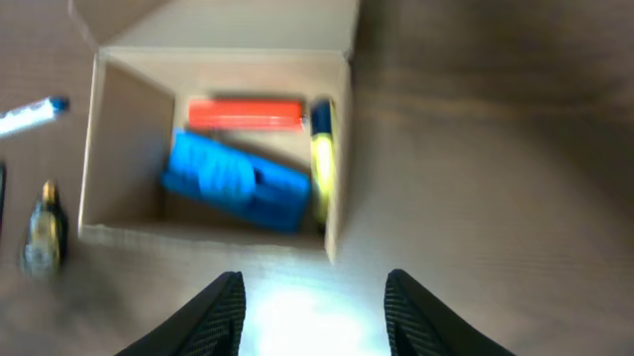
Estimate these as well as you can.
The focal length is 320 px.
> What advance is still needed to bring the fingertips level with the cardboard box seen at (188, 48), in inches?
About 6.9in
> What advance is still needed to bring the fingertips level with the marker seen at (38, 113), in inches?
About 10.8in
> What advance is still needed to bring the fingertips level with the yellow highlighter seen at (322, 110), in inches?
About 8.6in
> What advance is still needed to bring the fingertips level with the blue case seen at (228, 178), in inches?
About 7.6in
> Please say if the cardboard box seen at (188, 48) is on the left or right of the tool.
Left
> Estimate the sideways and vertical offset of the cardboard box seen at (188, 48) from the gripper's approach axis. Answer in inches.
Left by 3.6in, up by 2.3in
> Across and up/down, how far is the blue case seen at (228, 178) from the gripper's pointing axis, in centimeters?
Left by 7.9cm, down by 5.2cm
